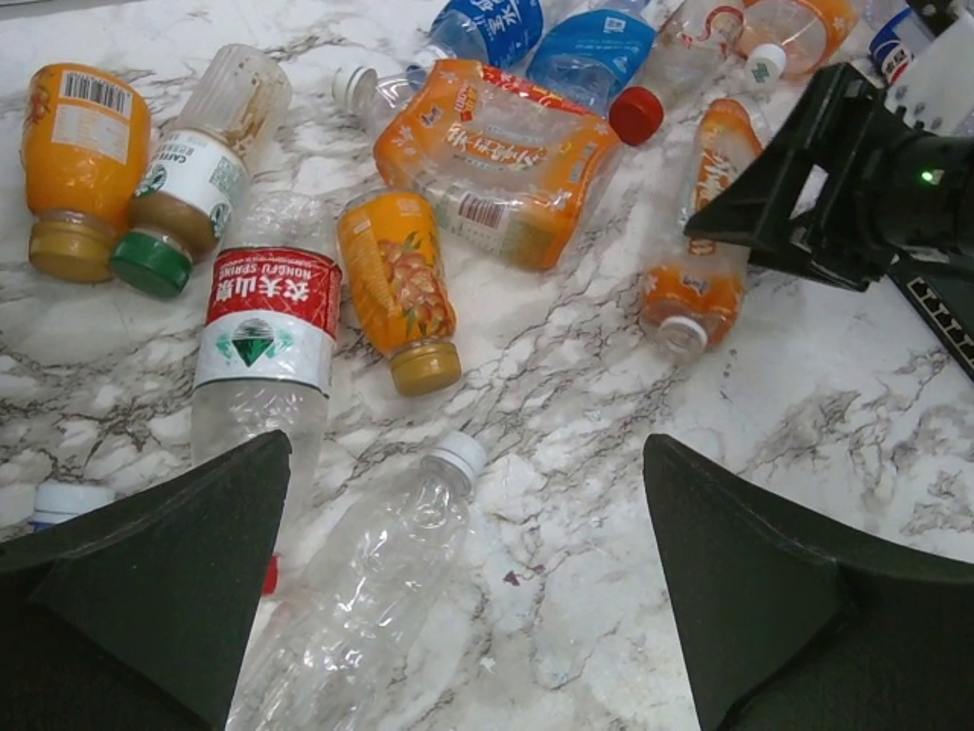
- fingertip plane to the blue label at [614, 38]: 16.2 inches
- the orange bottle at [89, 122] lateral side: Left
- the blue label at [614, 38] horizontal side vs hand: Right
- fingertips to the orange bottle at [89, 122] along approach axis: 9.5 inches
